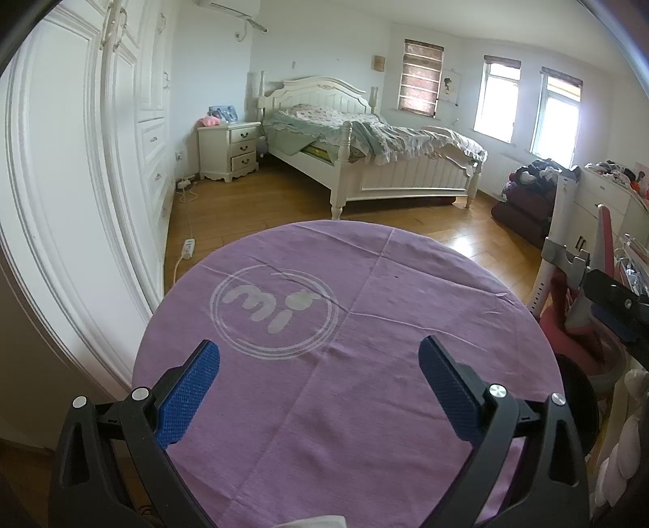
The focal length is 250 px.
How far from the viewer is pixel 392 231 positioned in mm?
468

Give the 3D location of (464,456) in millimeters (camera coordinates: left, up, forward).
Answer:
(-136, -174, 154)

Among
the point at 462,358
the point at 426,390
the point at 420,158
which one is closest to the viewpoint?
the point at 426,390

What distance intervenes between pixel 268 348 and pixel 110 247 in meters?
0.515

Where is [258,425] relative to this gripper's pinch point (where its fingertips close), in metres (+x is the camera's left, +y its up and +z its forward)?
(0.051, -0.098, 0.048)

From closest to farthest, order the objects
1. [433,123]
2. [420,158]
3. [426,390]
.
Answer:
[426,390], [420,158], [433,123]

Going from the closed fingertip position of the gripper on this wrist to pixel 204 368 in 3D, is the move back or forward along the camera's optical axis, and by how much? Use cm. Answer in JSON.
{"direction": "back", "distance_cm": 3.5}

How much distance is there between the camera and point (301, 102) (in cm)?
286.2

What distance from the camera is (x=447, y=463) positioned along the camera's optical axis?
0.496 ft

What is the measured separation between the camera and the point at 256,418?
0.184m

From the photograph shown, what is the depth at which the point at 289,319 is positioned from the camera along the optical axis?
28.0cm

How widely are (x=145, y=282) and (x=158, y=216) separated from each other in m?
0.599

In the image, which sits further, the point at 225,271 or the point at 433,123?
the point at 433,123

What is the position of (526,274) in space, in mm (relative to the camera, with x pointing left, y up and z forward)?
(-1675, -32, 1497)

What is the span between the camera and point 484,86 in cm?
235.7

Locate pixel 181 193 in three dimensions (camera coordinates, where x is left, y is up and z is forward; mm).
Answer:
(1299, 721, 2024)

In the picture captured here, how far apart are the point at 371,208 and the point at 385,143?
0.619 meters

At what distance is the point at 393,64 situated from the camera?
292.9cm

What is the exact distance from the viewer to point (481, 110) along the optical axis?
8.509 ft

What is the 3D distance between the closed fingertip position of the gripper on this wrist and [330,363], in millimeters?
125

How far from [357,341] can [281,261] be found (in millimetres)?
165

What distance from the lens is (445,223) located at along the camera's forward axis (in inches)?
77.72

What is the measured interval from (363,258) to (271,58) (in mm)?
3444

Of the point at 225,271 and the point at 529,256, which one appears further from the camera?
the point at 529,256

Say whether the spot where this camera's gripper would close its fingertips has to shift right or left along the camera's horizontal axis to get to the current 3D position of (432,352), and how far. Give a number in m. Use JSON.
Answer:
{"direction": "right", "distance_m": 0.049}

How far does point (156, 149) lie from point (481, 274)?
1.584m
